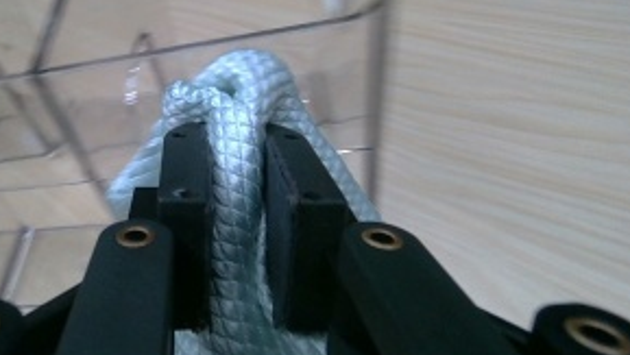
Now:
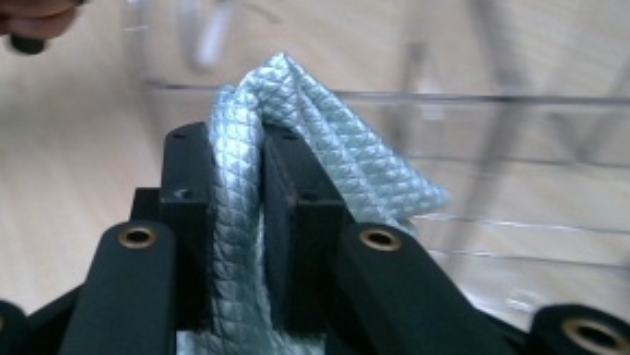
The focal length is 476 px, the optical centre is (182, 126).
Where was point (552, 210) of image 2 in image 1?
hidden
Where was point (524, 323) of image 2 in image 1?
hidden
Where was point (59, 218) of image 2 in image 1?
out of view
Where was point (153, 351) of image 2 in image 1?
on the gripper
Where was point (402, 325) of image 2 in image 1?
on the gripper
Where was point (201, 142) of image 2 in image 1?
on the gripper
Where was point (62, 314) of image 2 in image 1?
on the gripper
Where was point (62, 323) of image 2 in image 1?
on the gripper
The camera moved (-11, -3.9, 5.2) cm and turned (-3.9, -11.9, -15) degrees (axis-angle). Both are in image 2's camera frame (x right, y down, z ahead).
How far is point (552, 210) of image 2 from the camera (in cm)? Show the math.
Match in image 1: hidden, so can't triangulate
Estimated depth: about 21.0 cm
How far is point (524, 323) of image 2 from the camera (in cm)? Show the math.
Match in image 1: hidden, so can't triangulate
Estimated depth: about 17.6 cm
